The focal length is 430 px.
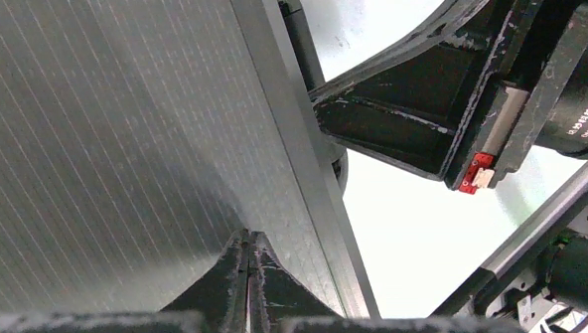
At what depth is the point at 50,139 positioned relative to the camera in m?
0.115

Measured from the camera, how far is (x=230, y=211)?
14.6cm

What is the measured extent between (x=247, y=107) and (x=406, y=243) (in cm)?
22.7

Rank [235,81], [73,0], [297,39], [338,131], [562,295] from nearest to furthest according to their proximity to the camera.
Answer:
[73,0]
[235,81]
[338,131]
[297,39]
[562,295]

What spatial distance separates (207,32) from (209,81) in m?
0.015

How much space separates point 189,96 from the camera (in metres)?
0.133

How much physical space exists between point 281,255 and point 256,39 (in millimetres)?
78

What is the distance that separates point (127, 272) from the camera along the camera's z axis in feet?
0.430

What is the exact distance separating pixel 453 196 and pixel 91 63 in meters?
0.299

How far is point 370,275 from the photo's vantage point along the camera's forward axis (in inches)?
12.59

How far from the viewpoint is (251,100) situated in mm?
144

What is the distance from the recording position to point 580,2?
0.162 m

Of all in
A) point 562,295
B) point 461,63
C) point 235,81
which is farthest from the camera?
point 562,295

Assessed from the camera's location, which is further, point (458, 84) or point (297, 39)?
point (297, 39)

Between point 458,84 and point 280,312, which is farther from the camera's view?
point 458,84

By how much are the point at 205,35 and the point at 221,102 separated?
0.021 meters

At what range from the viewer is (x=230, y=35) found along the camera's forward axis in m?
0.137

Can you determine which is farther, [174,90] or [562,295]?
[562,295]

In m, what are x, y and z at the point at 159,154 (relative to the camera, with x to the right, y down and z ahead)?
(-0.042, -0.004, 0.131)

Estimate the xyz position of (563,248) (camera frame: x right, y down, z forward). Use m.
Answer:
(0.238, 0.073, 0.397)

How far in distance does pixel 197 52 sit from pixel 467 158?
0.123 m

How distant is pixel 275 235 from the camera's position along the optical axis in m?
0.157

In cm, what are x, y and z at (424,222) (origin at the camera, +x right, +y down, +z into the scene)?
(9.9, 4.3, 33.7)
